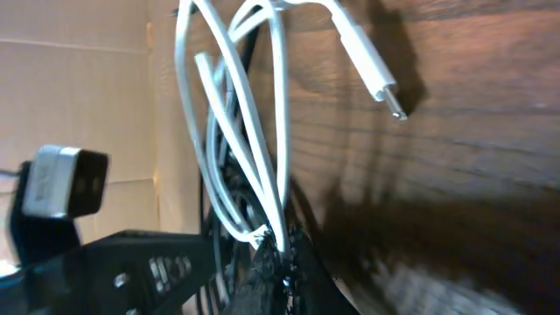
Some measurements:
(1) how about the white plug at pixel (376, 73), is it farther than 0.1 m from the camera
(Y/N)
Solution: N
(2) Could you check which is nearer to the camera, the spot at pixel (25, 155) or the spot at pixel (367, 21)?
Solution: The spot at pixel (367, 21) is nearer the lens.
(3) Find the depth of the spot at pixel (318, 294).
Solution: Roughly 0.062 m.
